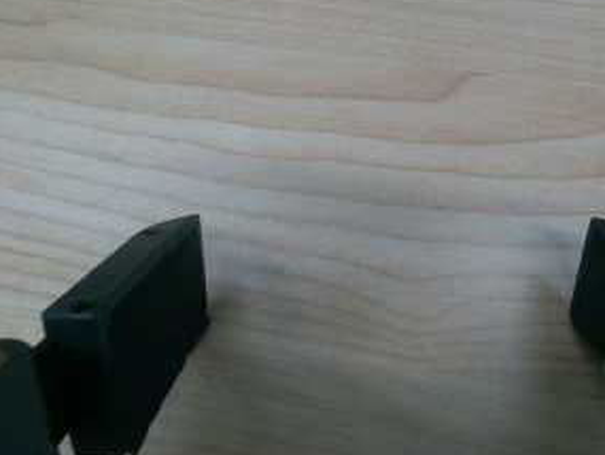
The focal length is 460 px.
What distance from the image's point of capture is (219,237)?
0.113 m

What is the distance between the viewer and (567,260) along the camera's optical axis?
102mm

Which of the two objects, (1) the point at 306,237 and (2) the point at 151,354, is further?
(1) the point at 306,237

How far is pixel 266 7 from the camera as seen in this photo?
0.149 meters

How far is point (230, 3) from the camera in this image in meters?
0.152

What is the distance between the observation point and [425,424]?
3.53 inches

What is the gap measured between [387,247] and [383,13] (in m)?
0.082

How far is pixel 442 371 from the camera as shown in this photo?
0.308 ft

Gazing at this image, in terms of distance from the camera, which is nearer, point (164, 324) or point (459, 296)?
point (164, 324)

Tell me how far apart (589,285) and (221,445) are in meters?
0.076

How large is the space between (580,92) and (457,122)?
3.8 centimetres

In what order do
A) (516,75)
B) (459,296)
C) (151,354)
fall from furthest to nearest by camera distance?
(516,75) → (459,296) → (151,354)

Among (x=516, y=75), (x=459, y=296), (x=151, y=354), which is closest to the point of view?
(x=151, y=354)

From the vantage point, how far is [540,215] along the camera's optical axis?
10.8 cm

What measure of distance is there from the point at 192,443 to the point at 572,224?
98 millimetres

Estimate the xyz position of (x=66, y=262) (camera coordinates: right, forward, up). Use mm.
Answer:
(-55, 113, -8)

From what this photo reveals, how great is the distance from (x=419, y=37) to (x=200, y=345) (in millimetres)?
108

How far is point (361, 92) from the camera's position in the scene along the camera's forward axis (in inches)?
5.11

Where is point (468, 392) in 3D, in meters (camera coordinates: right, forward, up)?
(0.034, 0.091, -0.033)

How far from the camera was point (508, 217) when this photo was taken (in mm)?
108

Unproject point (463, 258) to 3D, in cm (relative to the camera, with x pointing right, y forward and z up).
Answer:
(3.8, 10.4, -0.7)

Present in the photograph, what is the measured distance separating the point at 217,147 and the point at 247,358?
0.185 ft
